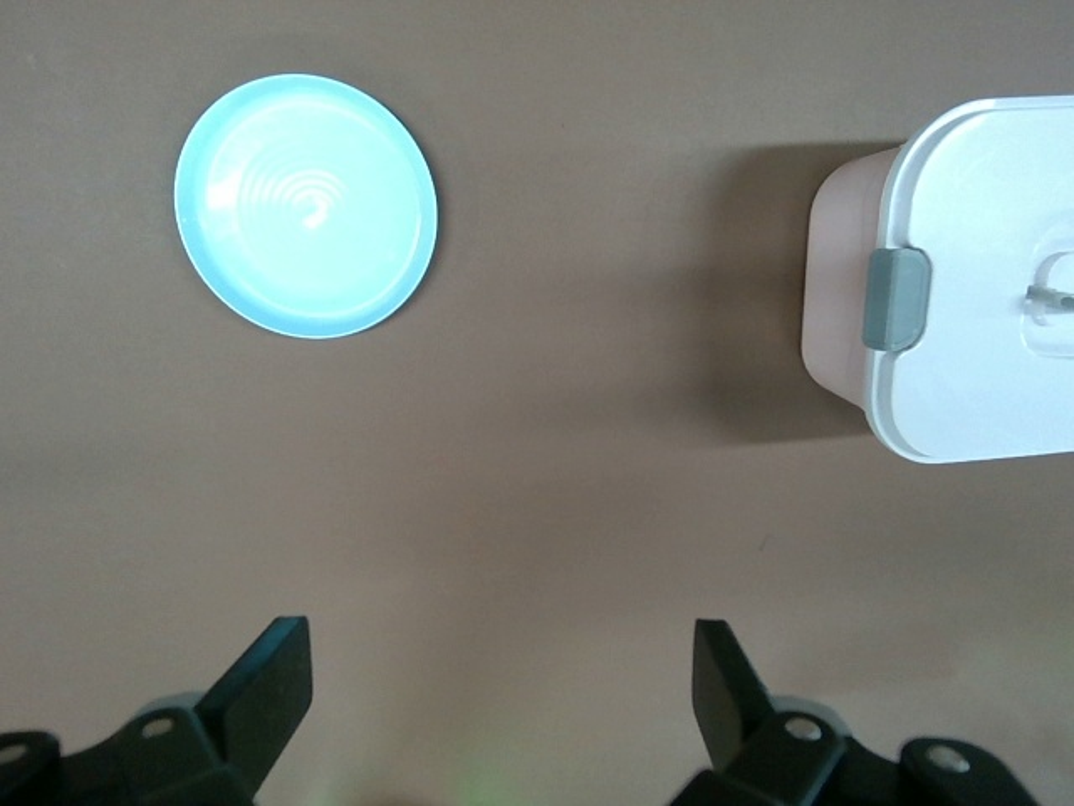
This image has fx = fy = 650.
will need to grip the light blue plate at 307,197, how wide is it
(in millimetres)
184 mm
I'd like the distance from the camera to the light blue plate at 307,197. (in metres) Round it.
0.48 m
